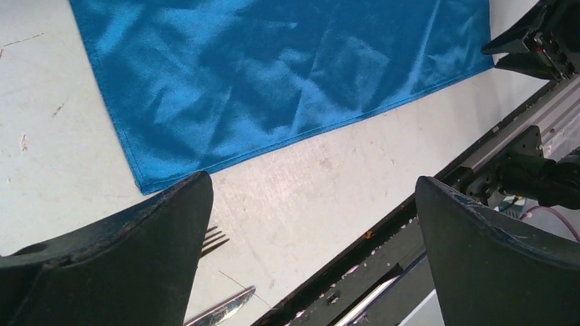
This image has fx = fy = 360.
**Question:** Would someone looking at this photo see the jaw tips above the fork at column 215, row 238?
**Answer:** yes

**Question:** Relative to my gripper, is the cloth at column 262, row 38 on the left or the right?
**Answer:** left

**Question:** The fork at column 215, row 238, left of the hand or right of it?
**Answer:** left

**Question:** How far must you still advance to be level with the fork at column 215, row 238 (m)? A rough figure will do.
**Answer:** 0.06 meters

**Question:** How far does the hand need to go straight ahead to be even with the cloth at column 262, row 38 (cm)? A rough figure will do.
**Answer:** 20 centimeters

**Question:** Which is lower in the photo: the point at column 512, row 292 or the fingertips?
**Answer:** the point at column 512, row 292

